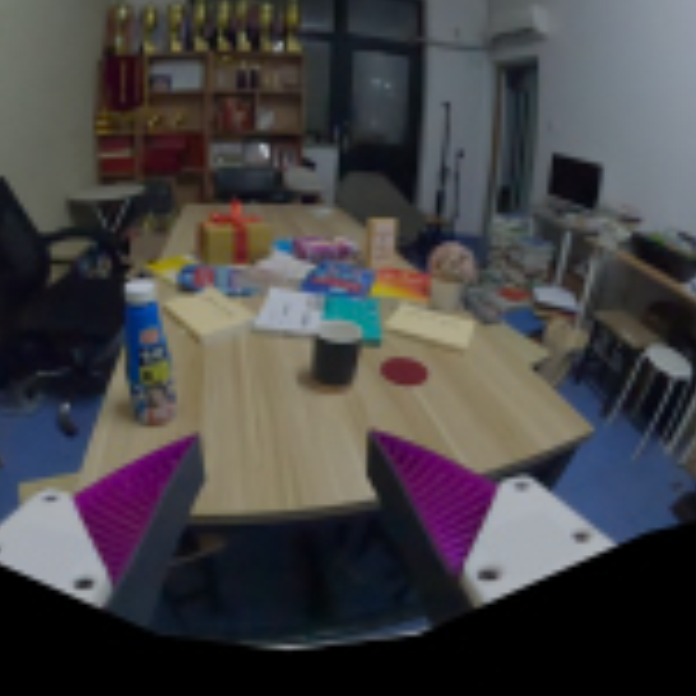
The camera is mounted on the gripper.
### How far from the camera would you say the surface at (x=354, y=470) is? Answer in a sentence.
From the look of it, the surface at (x=354, y=470) is 1.8 ft from the camera.

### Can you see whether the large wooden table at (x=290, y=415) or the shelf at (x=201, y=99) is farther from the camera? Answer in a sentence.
Measured from the camera, the farther of the large wooden table at (x=290, y=415) and the shelf at (x=201, y=99) is the shelf.

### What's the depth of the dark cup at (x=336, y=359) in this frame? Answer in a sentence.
The distance between the lens and the dark cup at (x=336, y=359) is 2.2 ft.

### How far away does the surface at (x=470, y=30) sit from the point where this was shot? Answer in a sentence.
The photo places the surface at (x=470, y=30) at a depth of 10.2 ft.

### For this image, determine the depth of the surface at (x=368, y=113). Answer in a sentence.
In camera coordinates, the surface at (x=368, y=113) has a depth of 11.1 ft.

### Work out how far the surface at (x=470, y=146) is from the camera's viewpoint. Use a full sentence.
The distance from the camera to the surface at (x=470, y=146) comes out to 12.6 ft.

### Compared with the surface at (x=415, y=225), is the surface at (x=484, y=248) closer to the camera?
No

